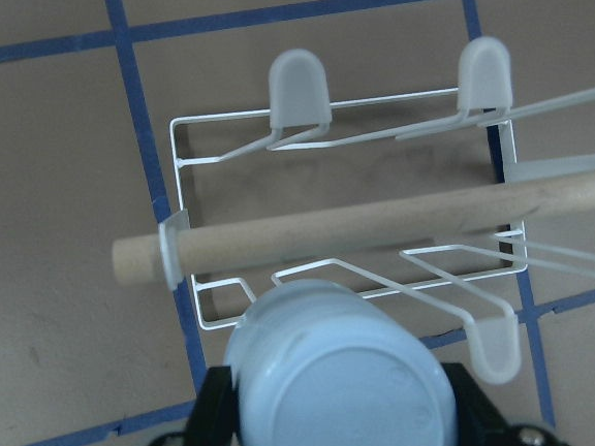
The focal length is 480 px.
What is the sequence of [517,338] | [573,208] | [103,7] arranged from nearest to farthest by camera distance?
[573,208], [517,338], [103,7]

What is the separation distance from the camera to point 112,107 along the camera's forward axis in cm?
29.6

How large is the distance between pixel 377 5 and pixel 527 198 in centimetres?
21.9

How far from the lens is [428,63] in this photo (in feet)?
1.081

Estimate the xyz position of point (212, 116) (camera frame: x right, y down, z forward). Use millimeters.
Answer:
(-54, -68, 303)

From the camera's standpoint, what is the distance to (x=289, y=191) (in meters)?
0.317

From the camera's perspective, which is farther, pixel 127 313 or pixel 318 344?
pixel 127 313

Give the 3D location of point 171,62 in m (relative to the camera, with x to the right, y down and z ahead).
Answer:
(-0.079, -0.101, 0.301)

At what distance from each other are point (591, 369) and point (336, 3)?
0.326m

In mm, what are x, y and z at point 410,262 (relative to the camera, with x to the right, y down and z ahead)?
(78, 28, 334)

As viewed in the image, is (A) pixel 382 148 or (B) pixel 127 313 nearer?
(B) pixel 127 313

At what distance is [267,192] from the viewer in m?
0.314

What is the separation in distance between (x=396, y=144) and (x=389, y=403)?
229mm

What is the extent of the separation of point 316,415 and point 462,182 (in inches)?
9.92

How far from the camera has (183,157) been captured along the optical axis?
0.303 meters

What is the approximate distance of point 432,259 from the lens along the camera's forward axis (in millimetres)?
336

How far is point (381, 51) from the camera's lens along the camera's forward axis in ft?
1.061

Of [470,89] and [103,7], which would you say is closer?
[470,89]

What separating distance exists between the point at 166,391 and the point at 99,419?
0.143ft

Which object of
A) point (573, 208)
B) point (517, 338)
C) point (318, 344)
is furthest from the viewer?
point (517, 338)

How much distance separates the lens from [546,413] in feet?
1.173

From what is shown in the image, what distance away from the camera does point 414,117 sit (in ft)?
1.080

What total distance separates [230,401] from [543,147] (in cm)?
30.6
